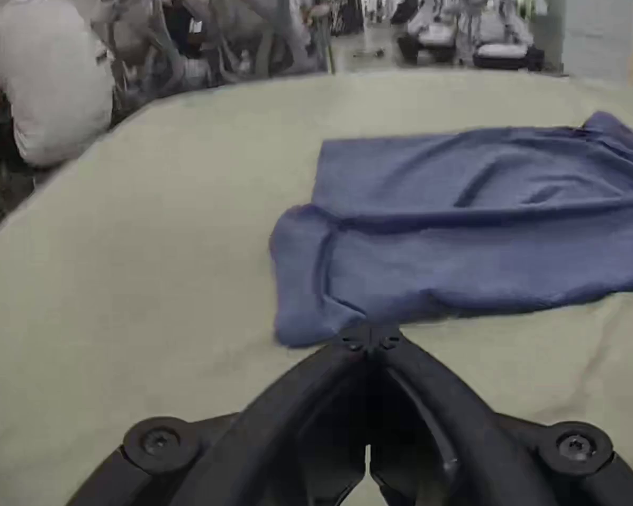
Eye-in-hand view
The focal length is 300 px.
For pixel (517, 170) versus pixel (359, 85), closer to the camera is pixel (517, 170).
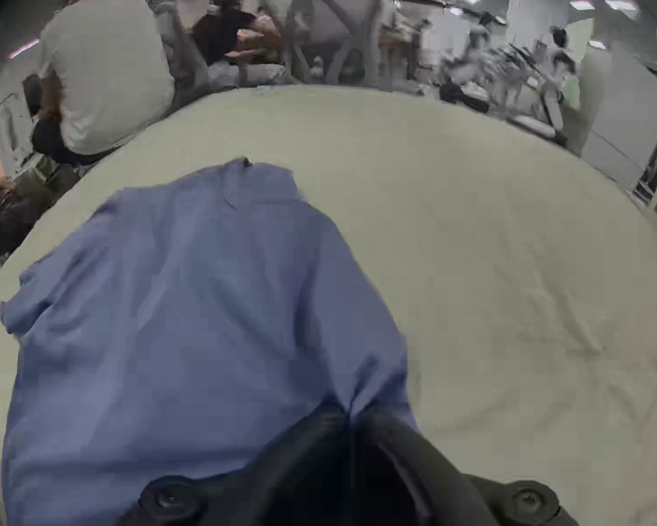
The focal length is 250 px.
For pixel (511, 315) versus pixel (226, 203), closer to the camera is pixel (511, 315).
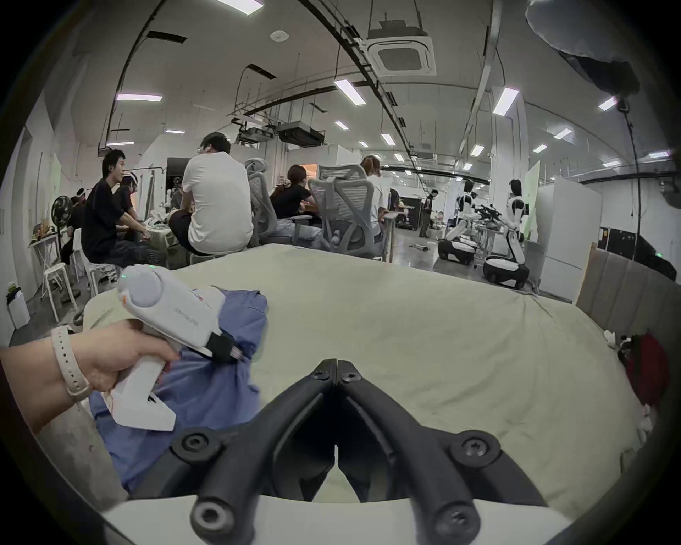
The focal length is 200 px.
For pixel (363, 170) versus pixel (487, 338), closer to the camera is pixel (487, 338).
